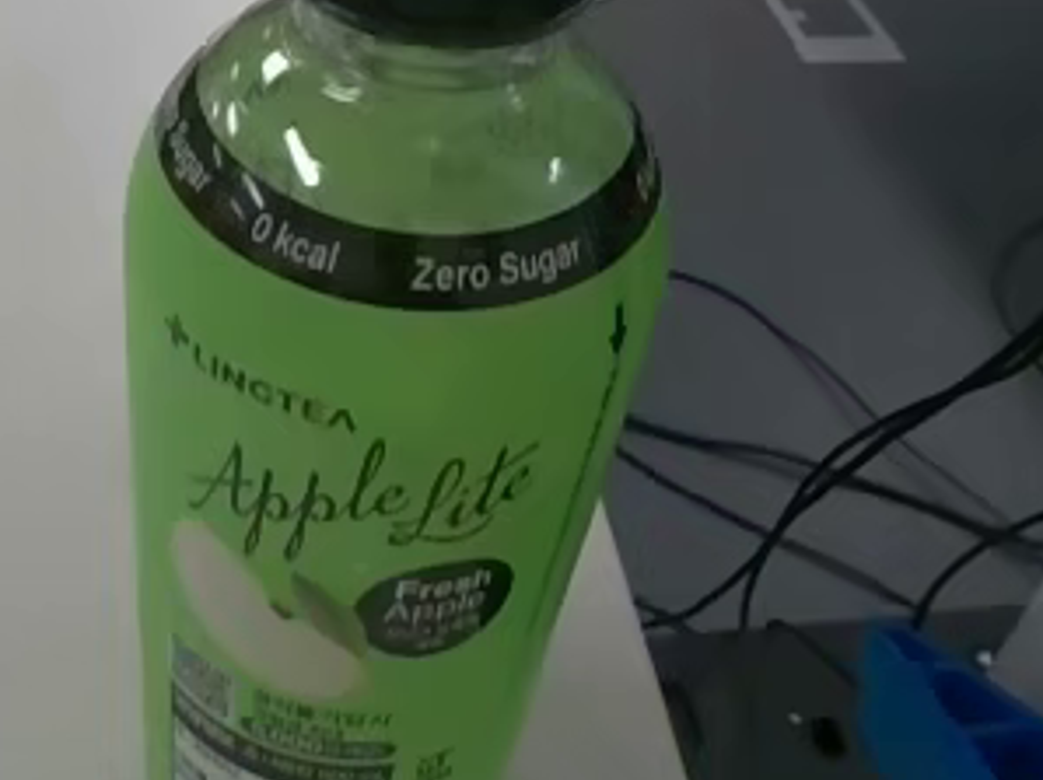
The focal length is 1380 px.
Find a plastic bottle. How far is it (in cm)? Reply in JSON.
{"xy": [393, 288], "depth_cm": 13.3}
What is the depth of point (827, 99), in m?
1.756
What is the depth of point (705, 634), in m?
0.925
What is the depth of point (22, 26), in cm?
44.7
